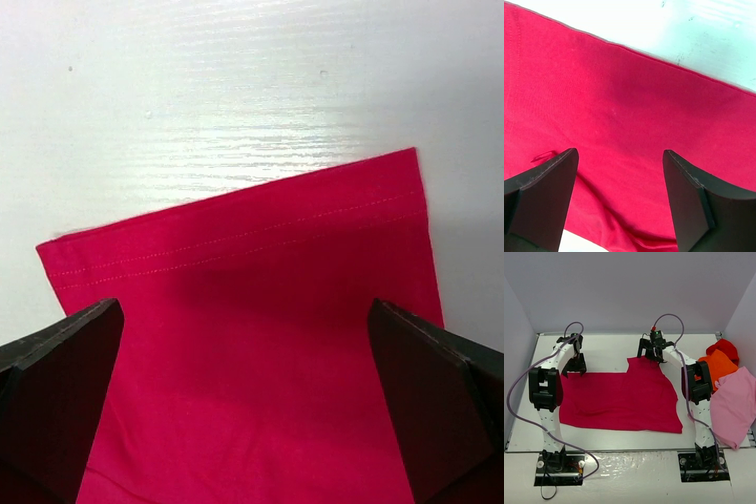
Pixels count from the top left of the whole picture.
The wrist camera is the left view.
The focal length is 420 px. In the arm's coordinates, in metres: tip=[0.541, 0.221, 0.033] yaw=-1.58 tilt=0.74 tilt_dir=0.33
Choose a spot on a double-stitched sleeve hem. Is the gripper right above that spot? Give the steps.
Double-stitched sleeve hem: pixel (246, 225)
Spot straight below the gripper: (258, 292)
Offset right in the picture ≈ -0.004 m
Offset up in the picture ≈ 0.028 m
Picture right, in the arm's axes = (cos(yaw), sin(yaw)) = (cos(-1.58), sin(-1.58)) = (-0.009, -1.000)
Picture up, in the arm's axes = (-sin(yaw), cos(yaw)) = (1.000, -0.009)
Move = offset right × picture right + offset up × picture up = -0.004 × (-0.009, -1.000) + 0.028 × (1.000, -0.009) = (0.028, 0.004) m
Target = tip + move = (0.541, 0.221) + (0.028, 0.004) = (0.569, 0.225) m
Length of the move = √(0.028² + 0.004²) = 0.028 m
Lined up (within 0.02 m)? 0.028 ≥ 0.02, so no
